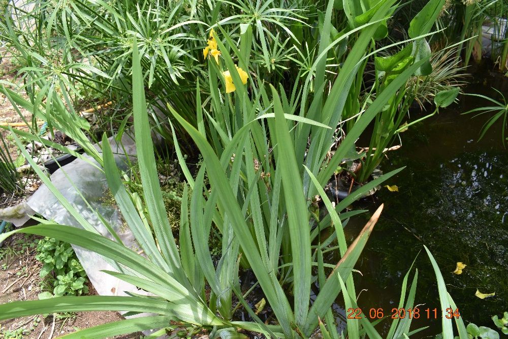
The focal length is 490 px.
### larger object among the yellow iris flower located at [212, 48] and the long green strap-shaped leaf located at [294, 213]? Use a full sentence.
In the comparison of the yellow iris flower located at [212, 48] and the long green strap-shaped leaf located at [294, 213], the larger is the long green strap-shaped leaf.

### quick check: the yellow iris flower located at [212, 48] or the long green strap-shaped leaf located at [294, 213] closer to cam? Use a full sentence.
Between the long green strap-shaped leaf located at [294, 213] and the yellow iris flower located at [212, 48], the nearer to the camera turns out to be the long green strap-shaped leaf.

